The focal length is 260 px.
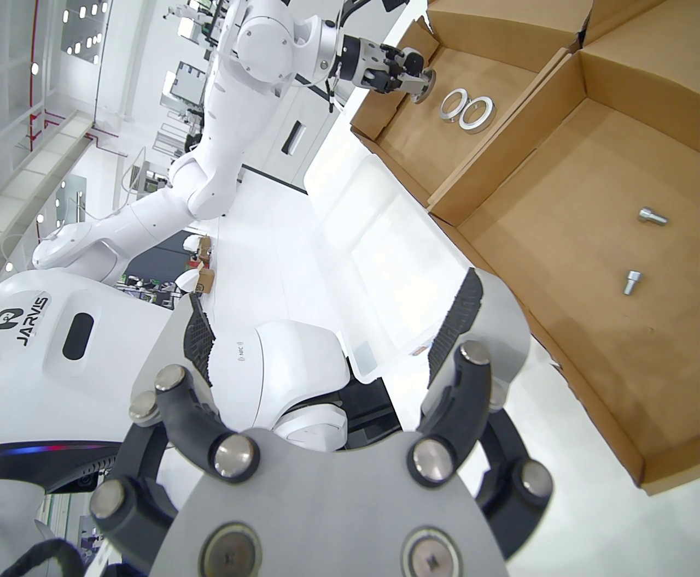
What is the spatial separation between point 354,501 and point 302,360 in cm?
46.4

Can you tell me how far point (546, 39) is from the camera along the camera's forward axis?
26.3 cm

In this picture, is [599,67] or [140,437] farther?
[599,67]

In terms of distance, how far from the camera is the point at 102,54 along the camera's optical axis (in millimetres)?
4702

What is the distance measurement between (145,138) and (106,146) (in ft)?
2.728

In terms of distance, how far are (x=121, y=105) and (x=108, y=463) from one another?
309.38 inches

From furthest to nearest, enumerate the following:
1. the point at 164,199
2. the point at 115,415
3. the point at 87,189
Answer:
the point at 87,189
the point at 164,199
the point at 115,415

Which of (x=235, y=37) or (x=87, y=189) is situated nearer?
(x=235, y=37)

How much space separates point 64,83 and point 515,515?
8.533 metres

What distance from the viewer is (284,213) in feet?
9.496

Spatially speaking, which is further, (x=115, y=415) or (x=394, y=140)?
(x=394, y=140)

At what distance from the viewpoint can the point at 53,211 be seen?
203.16 inches

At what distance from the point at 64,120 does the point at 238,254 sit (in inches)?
223.05

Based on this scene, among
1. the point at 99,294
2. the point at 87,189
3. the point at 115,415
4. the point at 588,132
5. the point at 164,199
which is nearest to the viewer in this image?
the point at 588,132

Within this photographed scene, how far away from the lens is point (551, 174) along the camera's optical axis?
0.286 m

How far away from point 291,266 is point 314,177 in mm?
1716

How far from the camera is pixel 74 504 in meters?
2.628

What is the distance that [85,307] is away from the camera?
0.352 m

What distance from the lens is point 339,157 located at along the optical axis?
697 millimetres

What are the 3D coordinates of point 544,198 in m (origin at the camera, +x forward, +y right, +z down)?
(0.288, 0.239, -0.090)

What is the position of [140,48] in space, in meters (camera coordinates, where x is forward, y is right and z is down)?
(4.800, -3.856, -4.496)

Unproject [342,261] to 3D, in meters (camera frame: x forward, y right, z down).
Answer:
(0.526, 0.008, -0.031)

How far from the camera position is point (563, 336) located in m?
0.249
